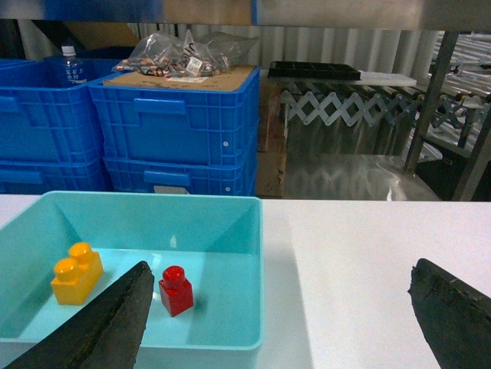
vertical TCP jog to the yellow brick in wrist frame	Down: 0.205 metres
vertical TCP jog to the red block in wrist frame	Down: 0.216 metres
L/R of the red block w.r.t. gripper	Left
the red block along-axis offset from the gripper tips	0.181 metres
